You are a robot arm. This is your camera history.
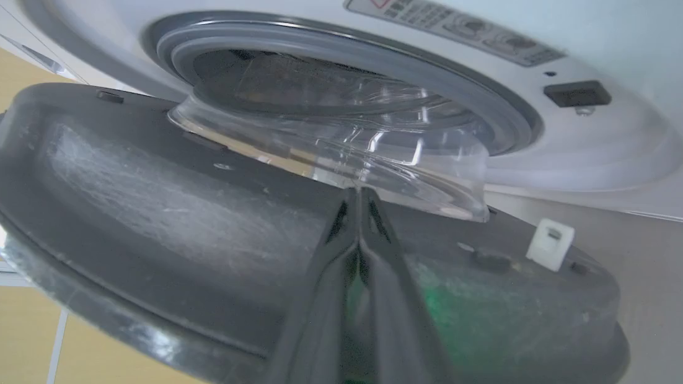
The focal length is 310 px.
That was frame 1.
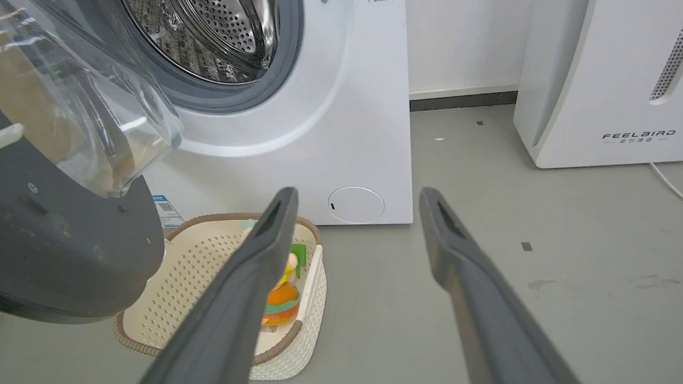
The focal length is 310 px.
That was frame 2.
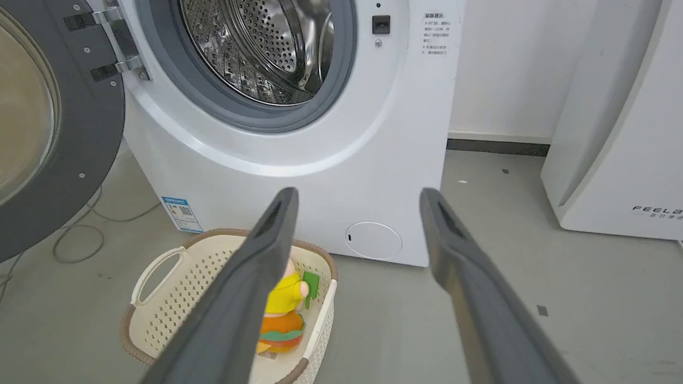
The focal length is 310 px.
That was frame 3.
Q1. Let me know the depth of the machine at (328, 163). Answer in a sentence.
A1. I'd say 519 millimetres.

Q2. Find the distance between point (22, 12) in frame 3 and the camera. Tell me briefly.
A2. Approximately 359 millimetres.

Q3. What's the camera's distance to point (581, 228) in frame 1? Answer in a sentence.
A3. Point (581, 228) in frame 1 sits about 504 millimetres away.

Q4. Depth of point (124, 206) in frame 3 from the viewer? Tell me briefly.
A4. Estimated at 930 millimetres.

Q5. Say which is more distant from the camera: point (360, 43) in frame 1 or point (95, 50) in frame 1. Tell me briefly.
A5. Point (95, 50) in frame 1, by depth.

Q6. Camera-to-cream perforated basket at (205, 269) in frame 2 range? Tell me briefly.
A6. 618 millimetres from the camera.

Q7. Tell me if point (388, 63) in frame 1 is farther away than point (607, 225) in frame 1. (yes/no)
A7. no

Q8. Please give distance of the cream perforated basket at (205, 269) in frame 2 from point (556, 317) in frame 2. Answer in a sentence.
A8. I'd say 631 millimetres.

